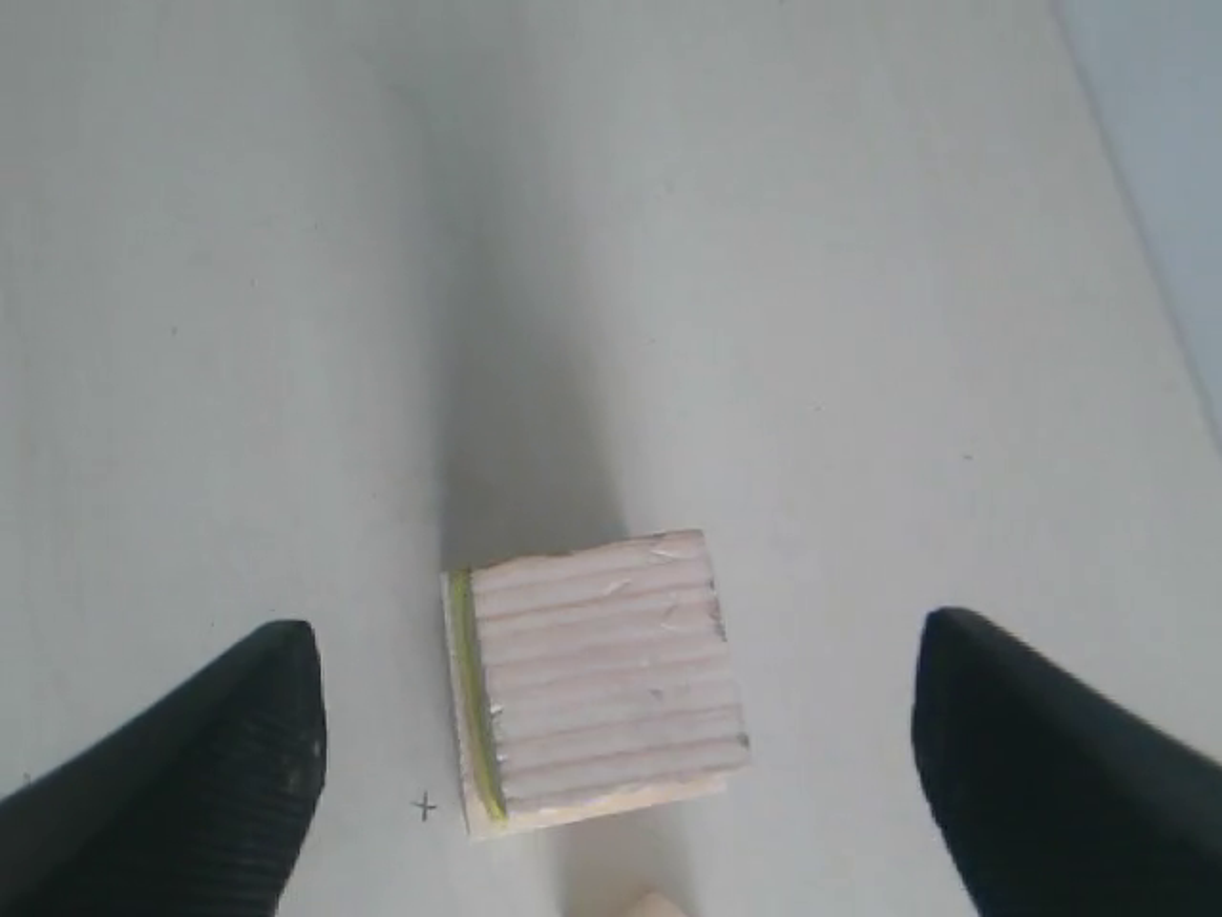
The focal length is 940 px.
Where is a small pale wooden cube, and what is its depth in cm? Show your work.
Position in the image: (596, 688)
Endpoints: (565, 556), (613, 811)
Span in pixels = sqrt((613 - 565)**2 + (811 - 556)**2) = 259 px
Physical span ~ 5.1 cm
Distance from the camera = focal length * physical span / span in pixels = 940 * 5.1 / 259 = 18.5 cm
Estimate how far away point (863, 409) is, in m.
0.43
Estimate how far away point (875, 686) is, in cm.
39.2
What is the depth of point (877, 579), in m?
0.41
